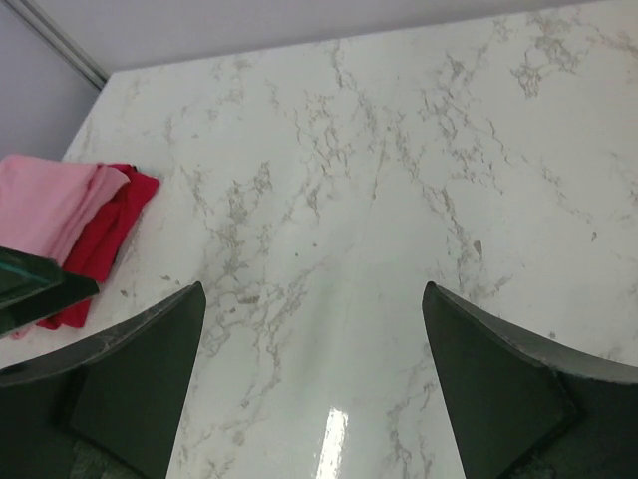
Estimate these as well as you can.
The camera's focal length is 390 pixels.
point 118,235 z-depth: 51 centimetres
est. distance point 465,123 to point 621,173: 15 centimetres
point-to-point distance point 364,169–point 118,235: 33 centimetres
range to point 128,368: 9 centimetres
point 69,130 or point 621,173 farther away: Point 69,130
point 465,123 observed depth: 43 centimetres
camera proximity point 364,169 vs point 70,47: Point 364,169
